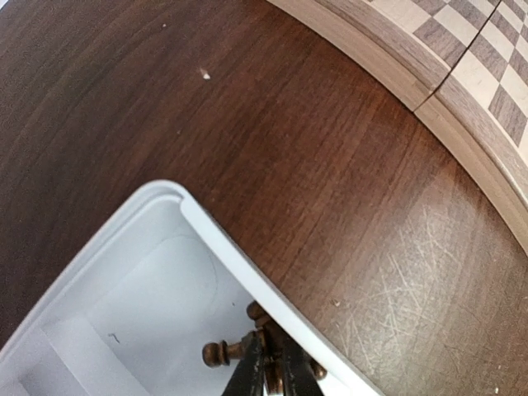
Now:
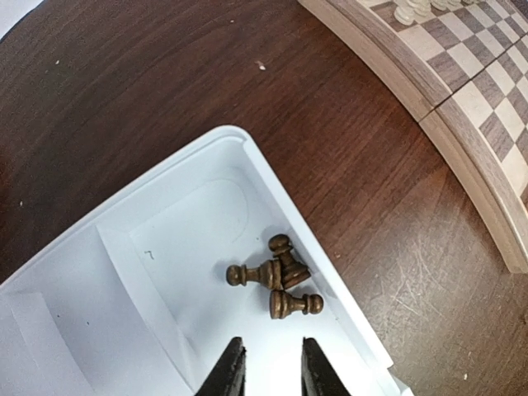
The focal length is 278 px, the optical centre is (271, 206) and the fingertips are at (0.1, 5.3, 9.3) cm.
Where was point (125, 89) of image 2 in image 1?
[52, 138]
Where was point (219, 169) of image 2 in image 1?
[168, 226]
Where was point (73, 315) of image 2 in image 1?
out of view
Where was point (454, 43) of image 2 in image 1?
[440, 6]
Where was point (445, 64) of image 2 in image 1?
[436, 34]
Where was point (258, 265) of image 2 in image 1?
[240, 339]
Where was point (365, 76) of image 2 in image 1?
[338, 63]
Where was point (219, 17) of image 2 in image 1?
[149, 24]
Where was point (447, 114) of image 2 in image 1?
[450, 98]
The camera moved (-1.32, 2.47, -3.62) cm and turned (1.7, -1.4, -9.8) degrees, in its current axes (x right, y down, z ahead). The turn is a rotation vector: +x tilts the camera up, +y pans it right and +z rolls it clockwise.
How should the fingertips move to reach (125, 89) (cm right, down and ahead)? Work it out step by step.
Match in image 1: (52, 138)
Lens distortion: too large to triangulate
Depth: about 16.5 cm
Right of the camera: about -10.2 cm
Down from the camera: about -8.2 cm
From the fingertips = (right, down, depth) - fingertips = (-10.2, -8.2, 16.5) - (0.1, 5.3, 9.3) = (-10.3, -13.5, 7.2) cm
Would the fingertips close on that exact spot? no
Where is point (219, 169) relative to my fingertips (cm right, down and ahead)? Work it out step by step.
Match in image 1: (168, 226)
Lens distortion: small
With the camera's turn undone = (168, 226) rotated by (-1.7, 1.4, 9.8) degrees = (173, 217)
Parallax in y = 217 - 169 = 48 px
Pixels from centre = 217 - 206 = 11 px
Depth = (focal length * move down - pixels from centre * move ahead) / parallax = (278 * 2.47 - 11 * (-3.62)) / 48 = (686.66 - (-39.82)) / 48 = 726.48 / 48 = 15.1 cm
Right of the camera = (x - centre x) * depth / focal length = (219 - 271) * 15.1 / 278 = -2.8 cm
Down from the camera = (y - centre y) * depth / focal length = (169 - 206) * 15.1 / 278 = -2.0 cm
From the fingertips = (right, down, depth) - fingertips = (-2.8, -2.0, 15.1) - (0.1, 5.3, 9.3) = (-2.9, -7.3, 5.8) cm
Would the fingertips close on that exact spot? no
